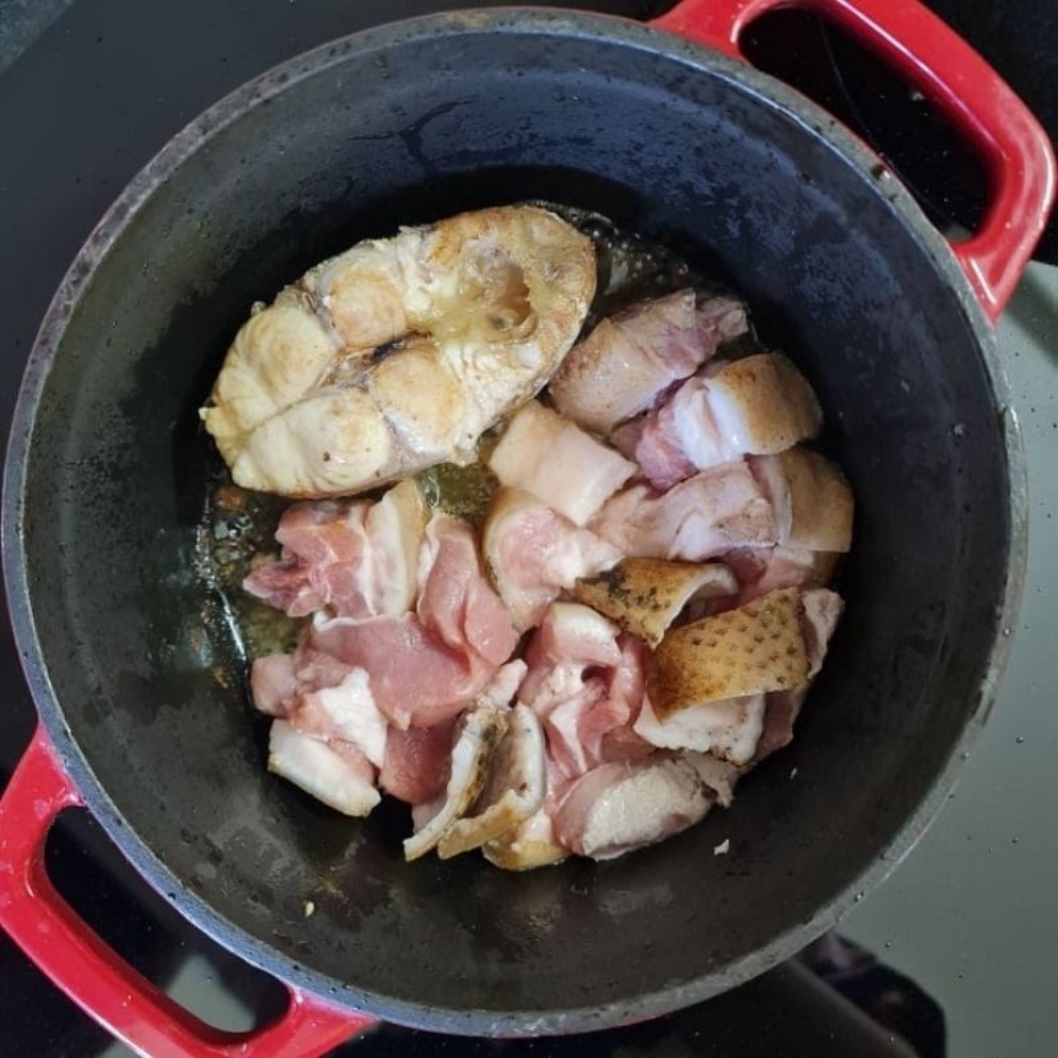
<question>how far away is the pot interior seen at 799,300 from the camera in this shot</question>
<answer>That's 47.1 cm.</answer>
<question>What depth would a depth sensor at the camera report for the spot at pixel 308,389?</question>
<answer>Close to 46.0 cm.</answer>
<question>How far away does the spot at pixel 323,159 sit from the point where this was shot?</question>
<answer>44.9 cm from the camera.</answer>
